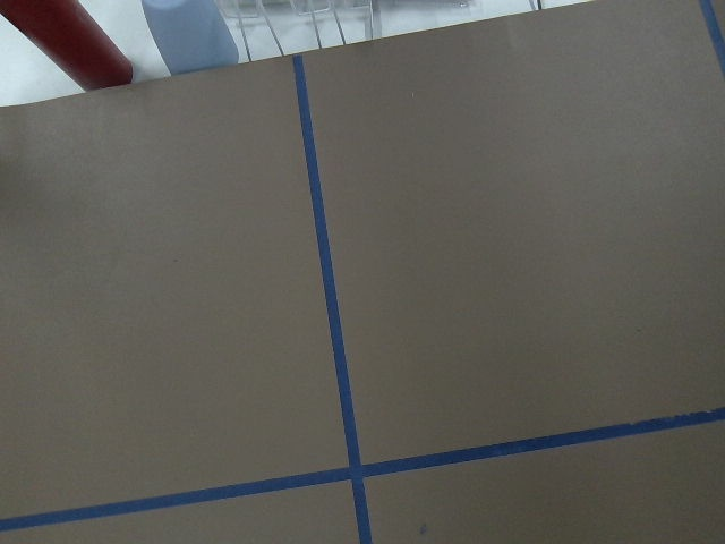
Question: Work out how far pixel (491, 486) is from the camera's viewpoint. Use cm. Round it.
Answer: 44cm

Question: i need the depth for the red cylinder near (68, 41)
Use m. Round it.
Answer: 0.50m

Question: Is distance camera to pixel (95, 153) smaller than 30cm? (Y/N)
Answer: N

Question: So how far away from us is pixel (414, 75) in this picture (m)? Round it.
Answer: 0.51m

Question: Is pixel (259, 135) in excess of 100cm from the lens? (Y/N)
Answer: N

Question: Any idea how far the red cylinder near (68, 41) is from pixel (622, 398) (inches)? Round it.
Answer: 24in

